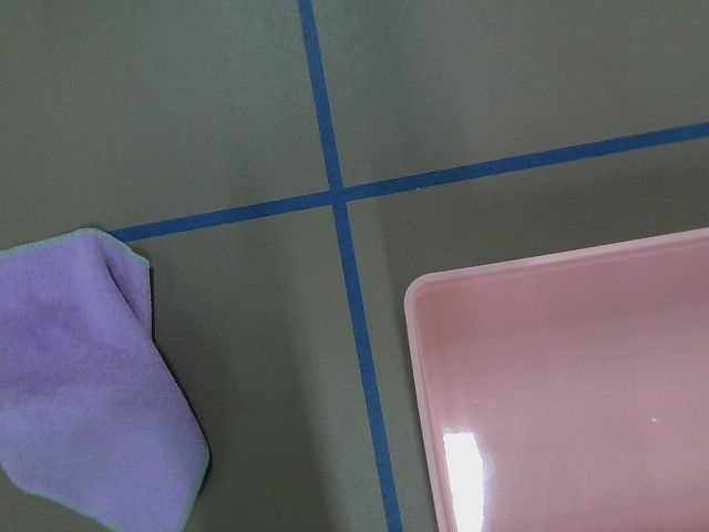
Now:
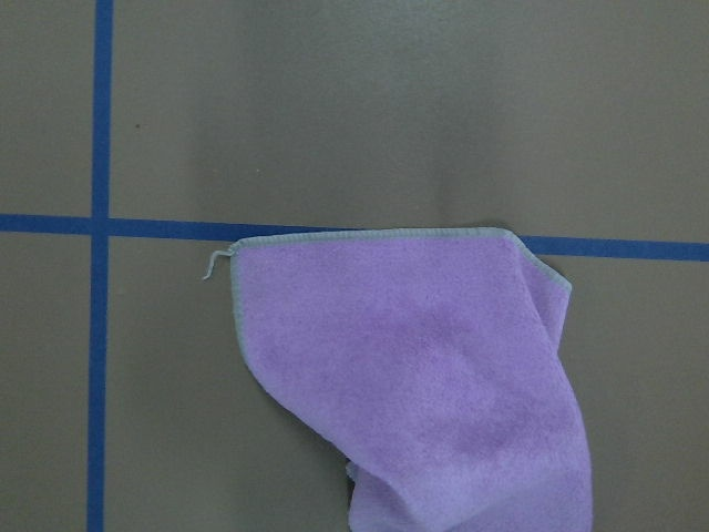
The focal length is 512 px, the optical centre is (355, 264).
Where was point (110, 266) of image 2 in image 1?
out of view
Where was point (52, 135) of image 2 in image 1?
out of view
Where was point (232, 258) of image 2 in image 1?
out of view
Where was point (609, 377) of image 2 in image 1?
[199, 325]
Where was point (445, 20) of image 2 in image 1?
[29, 91]
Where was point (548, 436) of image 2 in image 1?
[120, 373]
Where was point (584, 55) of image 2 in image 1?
[129, 94]
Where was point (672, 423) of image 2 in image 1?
[255, 351]
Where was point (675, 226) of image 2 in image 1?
[221, 200]
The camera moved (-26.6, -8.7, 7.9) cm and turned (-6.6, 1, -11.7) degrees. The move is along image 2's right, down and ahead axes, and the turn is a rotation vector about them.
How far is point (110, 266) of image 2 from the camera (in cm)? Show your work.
Match in image 1: out of view, so can't triangulate
Depth by eye ≈ 29.5 cm
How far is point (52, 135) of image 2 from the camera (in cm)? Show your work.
Match in image 1: out of view, so can't triangulate
Depth by eye ≈ 29.1 cm
